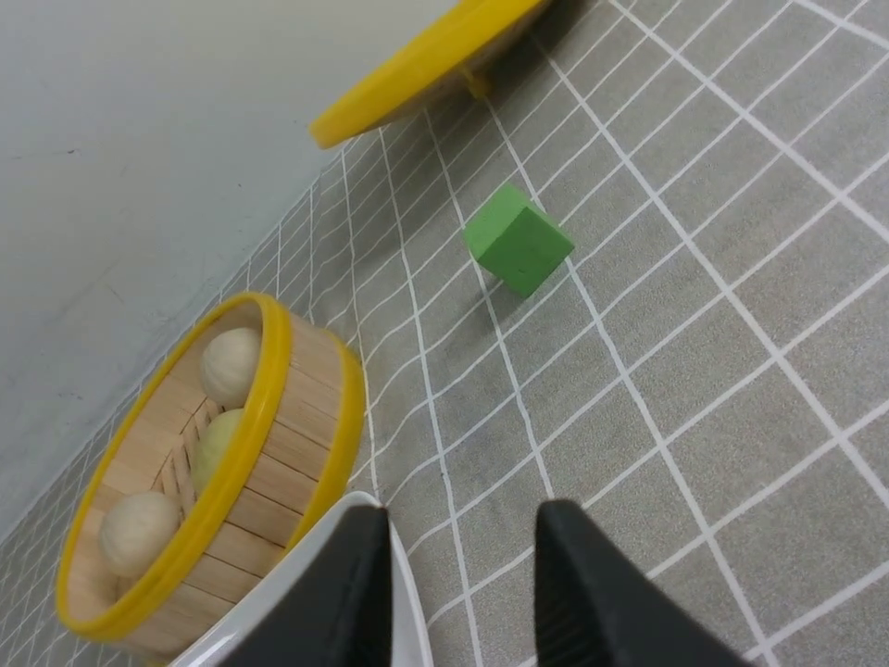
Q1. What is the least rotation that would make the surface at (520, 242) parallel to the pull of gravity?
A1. about 2 deg

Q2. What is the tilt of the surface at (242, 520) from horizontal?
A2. about 89 deg

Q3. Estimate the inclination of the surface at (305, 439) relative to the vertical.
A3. about 0 deg

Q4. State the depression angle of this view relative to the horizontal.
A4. about 28 deg

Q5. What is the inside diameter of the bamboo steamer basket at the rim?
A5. about 21.5 cm

